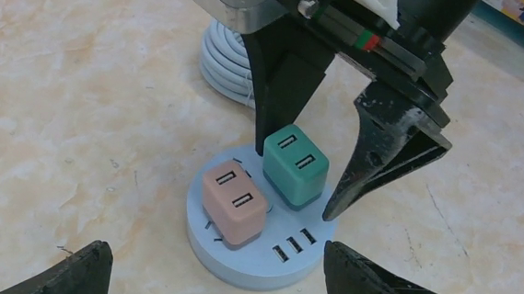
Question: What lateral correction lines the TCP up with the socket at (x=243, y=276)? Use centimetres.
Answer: Something like 1.8 centimetres to the right.

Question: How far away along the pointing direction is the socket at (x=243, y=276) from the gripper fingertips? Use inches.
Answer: 2.0 inches in the pointing direction.

